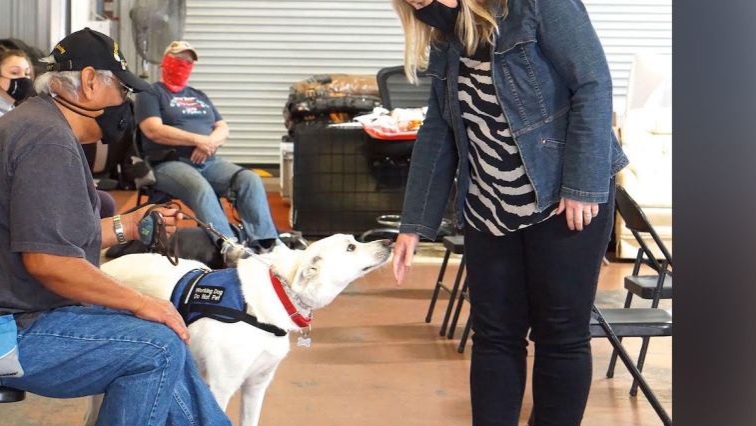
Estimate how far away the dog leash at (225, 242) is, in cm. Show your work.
Endpoints: (149, 206), (246, 259)
True size: about 31.8 cm
Size in the image = sqrt((246 - 149)^2 + (259 - 206)^2) = 111 px
Focal length: about 1200 px
Distance = focal length * true size / size in the image = 1200 * 31.8 / 111 = 343.8 cm
